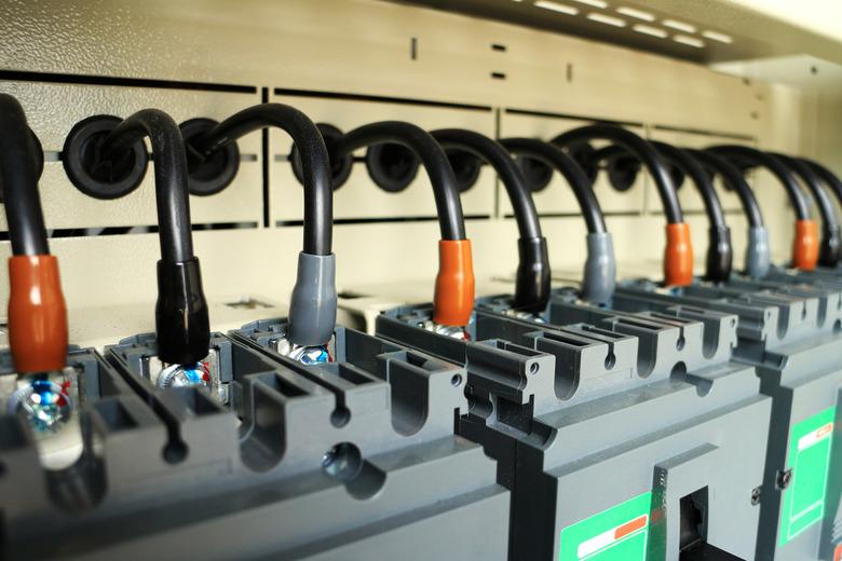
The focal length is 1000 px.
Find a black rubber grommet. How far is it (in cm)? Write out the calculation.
Location: (97, 170)
Endpoints: (70, 132), (134, 189)
Size in pixels = √((134 - 70)² + (189 - 132)²) = 86 px
True size ≈ 3.2 cm
Distance = focal length × true size / size in pixels = 1000 × 3.2 / 86 = 37.2 cm
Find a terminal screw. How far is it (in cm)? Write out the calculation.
Location: (43, 401)
Endpoints: (18, 386), (69, 418)
Size in pixels = √((69 - 18)² + (418 - 386)²) = 60 px
True size ≈ 1.6 cm
Distance = focal length × true size / size in pixels = 1000 × 1.6 / 60 = 26.7 cm
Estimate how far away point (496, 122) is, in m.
0.492
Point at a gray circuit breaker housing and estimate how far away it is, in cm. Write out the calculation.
Location: (610, 430)
Endpoints: (377, 330), (759, 492)
Size in pixels = √((759 - 377)² + (492 - 330)²) = 415 px
True size ≈ 13.2 cm
Distance = focal length × true size / size in pixels = 1000 × 13.2 / 415 = 31.8 cm
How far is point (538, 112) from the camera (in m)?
0.512
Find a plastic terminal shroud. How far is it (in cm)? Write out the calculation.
Location: (571, 349)
Endpoints: (377, 332), (730, 352)
Size in pixels = √((730 - 377)² + (352 - 332)²) = 354 px
True size ≈ 11.7 cm
Distance = focal length × true size / size in pixels = 1000 × 11.7 / 354 = 33.1 cm
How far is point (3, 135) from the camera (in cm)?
26.7
